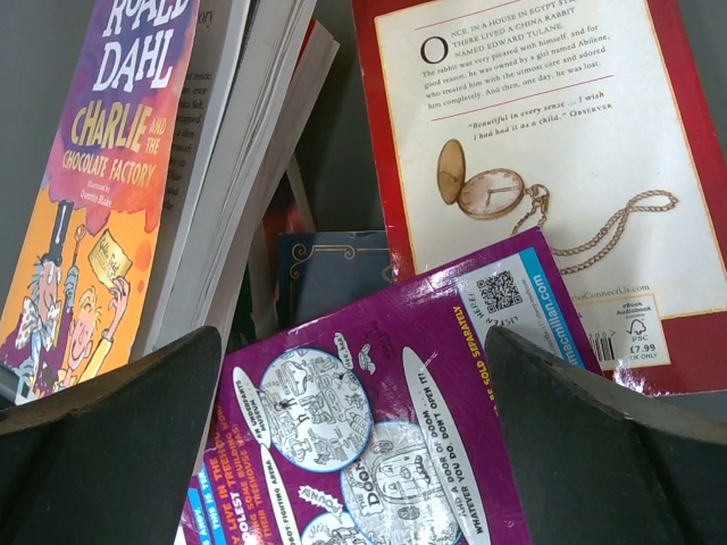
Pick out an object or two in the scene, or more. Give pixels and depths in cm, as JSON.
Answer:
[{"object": "red-cream book", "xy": [534, 170], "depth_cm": 17.7}, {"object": "purple book", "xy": [386, 386], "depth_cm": 16.9}]

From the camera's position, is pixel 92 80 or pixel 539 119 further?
pixel 92 80

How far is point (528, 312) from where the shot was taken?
14.7 cm

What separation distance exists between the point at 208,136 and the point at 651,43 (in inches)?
6.87

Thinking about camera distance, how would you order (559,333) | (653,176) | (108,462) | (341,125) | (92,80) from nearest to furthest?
1. (108,462)
2. (559,333)
3. (653,176)
4. (92,80)
5. (341,125)

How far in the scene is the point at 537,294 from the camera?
0.14m

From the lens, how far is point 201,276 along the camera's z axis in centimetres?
16.9

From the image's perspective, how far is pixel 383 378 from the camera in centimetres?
16.9

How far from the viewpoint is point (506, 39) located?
19.0cm

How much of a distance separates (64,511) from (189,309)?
0.10 metres

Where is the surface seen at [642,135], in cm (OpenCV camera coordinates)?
(10.7, -5.4, 16.8)

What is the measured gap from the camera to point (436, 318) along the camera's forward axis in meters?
0.16

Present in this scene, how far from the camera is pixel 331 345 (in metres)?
0.18

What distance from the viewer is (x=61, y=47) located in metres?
0.41

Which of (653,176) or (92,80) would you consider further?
(92,80)

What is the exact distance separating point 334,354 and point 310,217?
0.11 m

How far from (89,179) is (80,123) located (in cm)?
3.8

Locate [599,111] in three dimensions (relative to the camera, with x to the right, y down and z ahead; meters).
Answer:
(0.093, -0.065, 0.174)
